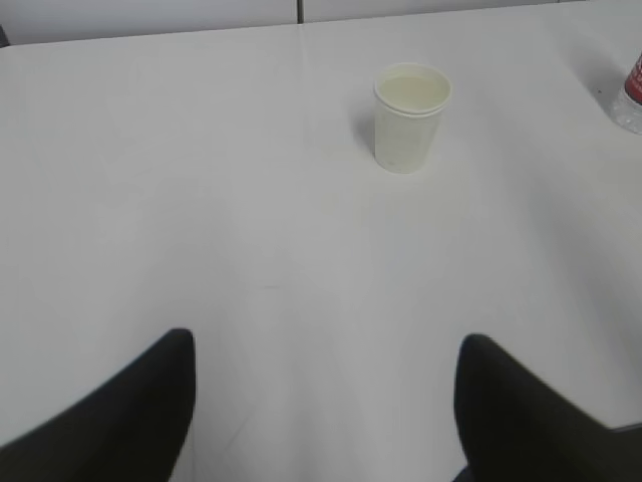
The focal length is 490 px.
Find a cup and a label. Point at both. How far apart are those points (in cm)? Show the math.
Cup: at (411, 90), depth: about 46.7 cm
Label: at (634, 82), depth: about 51.5 cm
Offset in the image plane: about 24.0 cm
Depth offset = 51.5 - 46.7 = 4.8 cm
Total distance = sqrt(offset in the image plane^2 + depth offset^2) = sqrt(24.0^2 + 4.8^2) = 24.5 cm
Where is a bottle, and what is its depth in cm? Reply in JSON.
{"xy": [627, 104], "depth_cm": 52.2}
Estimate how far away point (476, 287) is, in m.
0.407
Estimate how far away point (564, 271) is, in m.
0.417
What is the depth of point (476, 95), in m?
0.573
